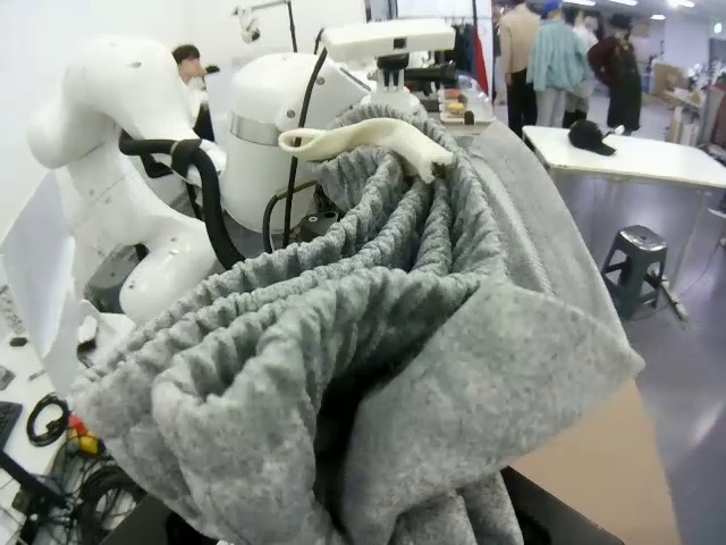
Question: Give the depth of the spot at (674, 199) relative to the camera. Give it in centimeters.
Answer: 310.9 cm

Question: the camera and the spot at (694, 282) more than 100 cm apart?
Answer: Yes

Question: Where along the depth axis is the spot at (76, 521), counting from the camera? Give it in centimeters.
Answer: 57.0 cm

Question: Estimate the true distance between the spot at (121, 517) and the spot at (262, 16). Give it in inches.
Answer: 96.4 in

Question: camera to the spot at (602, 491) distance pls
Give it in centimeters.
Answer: 47.8 cm

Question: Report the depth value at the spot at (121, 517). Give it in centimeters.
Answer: 62.0 cm

